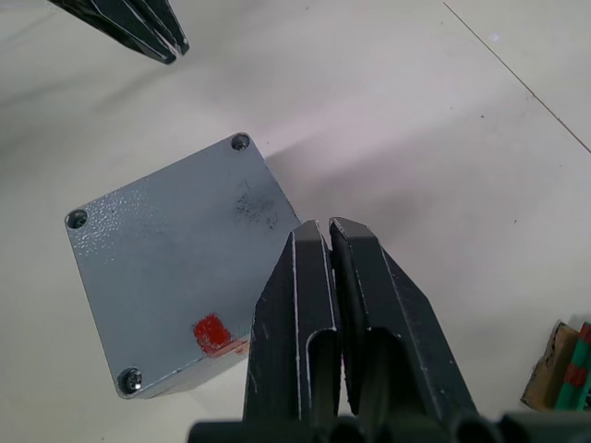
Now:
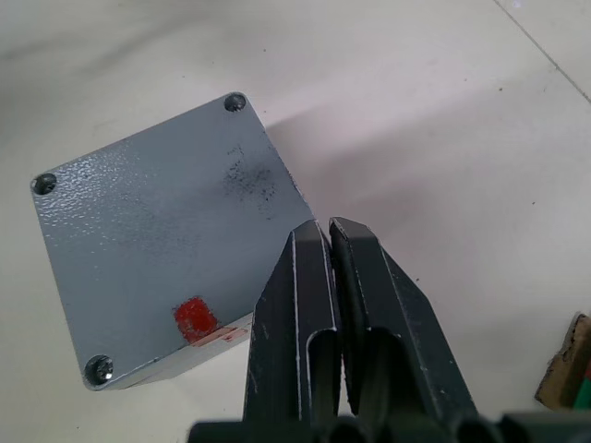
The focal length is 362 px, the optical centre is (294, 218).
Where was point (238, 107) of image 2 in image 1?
[243, 145]
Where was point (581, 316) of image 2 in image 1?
[561, 324]
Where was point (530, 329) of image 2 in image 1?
[515, 337]
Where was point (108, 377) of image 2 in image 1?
[137, 387]
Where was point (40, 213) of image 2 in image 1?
[73, 245]
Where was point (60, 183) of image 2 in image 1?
[90, 217]
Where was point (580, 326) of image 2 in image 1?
[560, 333]
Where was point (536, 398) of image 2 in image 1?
[521, 400]
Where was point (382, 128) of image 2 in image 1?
[375, 155]
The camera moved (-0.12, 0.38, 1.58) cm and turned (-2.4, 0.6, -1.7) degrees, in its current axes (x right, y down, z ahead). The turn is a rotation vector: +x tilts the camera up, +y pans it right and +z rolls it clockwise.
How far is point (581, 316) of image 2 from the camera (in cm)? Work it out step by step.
Match in image 1: (561, 324)
Lens distortion: small
With the camera's turn undone = (561, 324) rotated by (2.4, -0.6, 1.7) degrees = (549, 315)
Shift in x = 549 − 581 = -32 px
Pixels from centre = 549 − 294 = 255 px
Depth = (focal length × move right − pixels from centre × move ahead) ÷ shift = (362 × (-0.12) − 255 × 1.58) ÷ (-32) = (-43.44 − 402.9) ÷ (-32) = -446.34 ÷ (-32) = 13.9 cm
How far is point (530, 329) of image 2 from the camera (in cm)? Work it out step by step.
Match in image 1: (515, 337)
Lens distortion: small
With the camera's turn undone = (515, 337) rotated by (2.4, -0.6, 1.7) degrees = (504, 326)
Shift in x = 504 − 530 = -26 px
Pixels from centre = 504 − 294 = 210 px
Depth = (focal length × move right − pixels from centre × move ahead) ÷ shift = (362 × (-0.12) − 210 × 1.58) ÷ (-26) = (-43.44 − 331.8) ÷ (-26) = -375.24 ÷ (-26) = 14.4 cm
